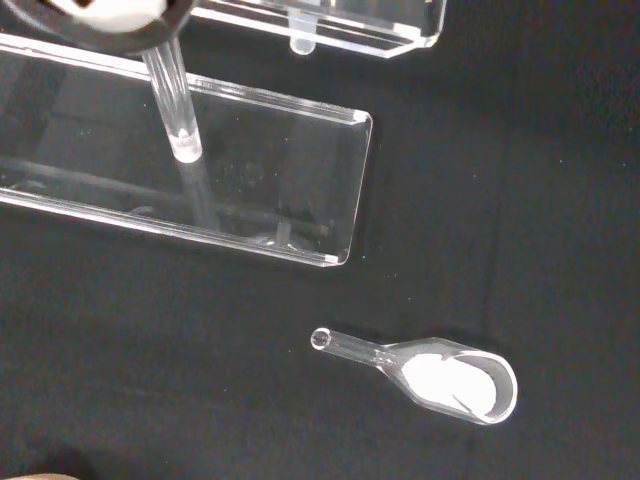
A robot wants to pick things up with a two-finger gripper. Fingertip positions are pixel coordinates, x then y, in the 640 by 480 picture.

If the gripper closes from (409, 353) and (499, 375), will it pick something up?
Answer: No

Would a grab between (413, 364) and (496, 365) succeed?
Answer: No

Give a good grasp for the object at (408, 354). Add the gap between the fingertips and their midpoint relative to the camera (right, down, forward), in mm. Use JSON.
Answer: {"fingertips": [[439, 404], [469, 327]], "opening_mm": 44, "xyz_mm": [69, 65, 320]}

